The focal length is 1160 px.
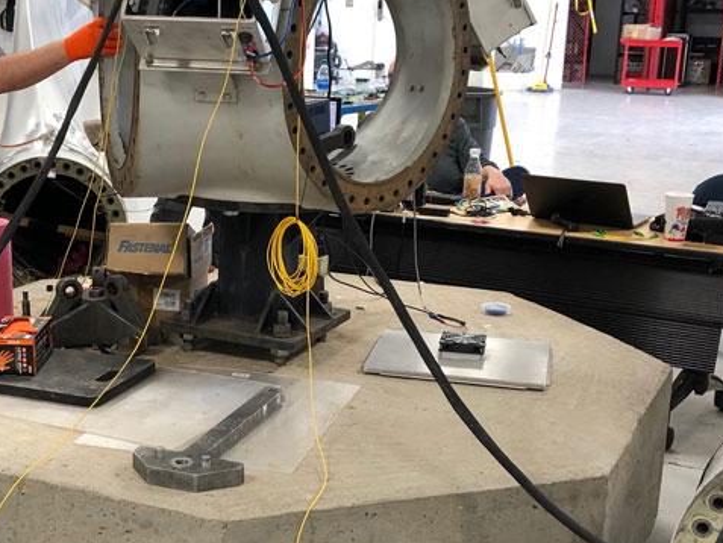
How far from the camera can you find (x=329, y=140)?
3183mm

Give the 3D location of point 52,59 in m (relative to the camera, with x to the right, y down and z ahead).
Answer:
(-0.80, -0.55, 2.98)

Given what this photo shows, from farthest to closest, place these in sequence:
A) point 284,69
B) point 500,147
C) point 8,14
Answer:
1. point 8,14
2. point 500,147
3. point 284,69

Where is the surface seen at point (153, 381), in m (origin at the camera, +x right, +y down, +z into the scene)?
(-0.52, 0.27, 2.86)

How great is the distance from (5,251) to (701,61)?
14904 mm

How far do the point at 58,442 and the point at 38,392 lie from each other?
27 cm

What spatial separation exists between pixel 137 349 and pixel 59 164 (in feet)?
4.79

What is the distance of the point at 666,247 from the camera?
4107mm

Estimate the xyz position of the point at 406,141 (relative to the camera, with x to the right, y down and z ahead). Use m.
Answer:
(0.12, -0.35, 3.28)

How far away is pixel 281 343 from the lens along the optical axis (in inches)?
121

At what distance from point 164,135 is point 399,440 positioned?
94 cm

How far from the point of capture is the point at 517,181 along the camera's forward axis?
547 centimetres

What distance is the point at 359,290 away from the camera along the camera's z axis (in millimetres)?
3908

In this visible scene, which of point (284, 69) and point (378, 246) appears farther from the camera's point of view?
point (378, 246)

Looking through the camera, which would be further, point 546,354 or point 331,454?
point 546,354

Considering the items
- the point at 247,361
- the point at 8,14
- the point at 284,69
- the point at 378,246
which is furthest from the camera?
the point at 8,14

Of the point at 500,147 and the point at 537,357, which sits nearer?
the point at 537,357

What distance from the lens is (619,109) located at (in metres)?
13.4

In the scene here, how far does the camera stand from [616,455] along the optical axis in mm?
2577

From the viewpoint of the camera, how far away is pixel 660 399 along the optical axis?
10.4 feet

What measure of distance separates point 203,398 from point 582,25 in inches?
558

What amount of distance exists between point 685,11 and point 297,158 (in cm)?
1538

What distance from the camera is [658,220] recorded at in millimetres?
4390
